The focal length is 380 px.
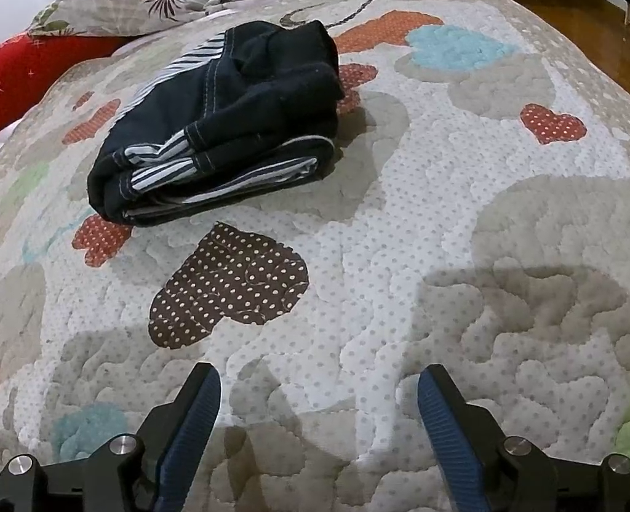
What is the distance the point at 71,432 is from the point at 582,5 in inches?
123.98

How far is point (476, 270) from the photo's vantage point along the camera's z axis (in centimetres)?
14.6

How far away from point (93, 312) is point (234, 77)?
0.159 meters

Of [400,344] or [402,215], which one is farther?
[402,215]

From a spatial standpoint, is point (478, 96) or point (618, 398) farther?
point (478, 96)

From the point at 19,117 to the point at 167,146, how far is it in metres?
0.734

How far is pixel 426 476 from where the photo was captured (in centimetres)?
10.3

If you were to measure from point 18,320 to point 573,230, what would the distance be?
332 mm

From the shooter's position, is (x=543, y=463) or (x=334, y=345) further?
(x=334, y=345)

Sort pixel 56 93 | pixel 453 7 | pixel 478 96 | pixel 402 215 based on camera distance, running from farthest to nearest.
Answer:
pixel 56 93, pixel 453 7, pixel 478 96, pixel 402 215

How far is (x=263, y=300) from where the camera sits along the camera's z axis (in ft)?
0.527

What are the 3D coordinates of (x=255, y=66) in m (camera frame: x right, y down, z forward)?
(-0.036, -0.116, 0.208)

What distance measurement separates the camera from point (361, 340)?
5.44 inches

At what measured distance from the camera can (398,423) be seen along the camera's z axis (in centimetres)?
11.5

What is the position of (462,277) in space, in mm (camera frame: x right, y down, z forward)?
(60, 8, 146)

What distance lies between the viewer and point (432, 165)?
18.9 centimetres

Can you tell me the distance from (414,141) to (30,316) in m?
0.269

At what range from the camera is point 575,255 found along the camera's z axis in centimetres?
13.8

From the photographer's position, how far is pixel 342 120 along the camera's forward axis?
0.757ft

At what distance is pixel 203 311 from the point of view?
0.165 meters

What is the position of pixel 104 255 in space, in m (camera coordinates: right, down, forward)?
(-0.133, -0.001, 0.212)

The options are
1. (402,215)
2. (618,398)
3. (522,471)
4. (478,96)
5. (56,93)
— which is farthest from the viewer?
(56,93)

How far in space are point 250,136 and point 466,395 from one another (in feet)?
0.497
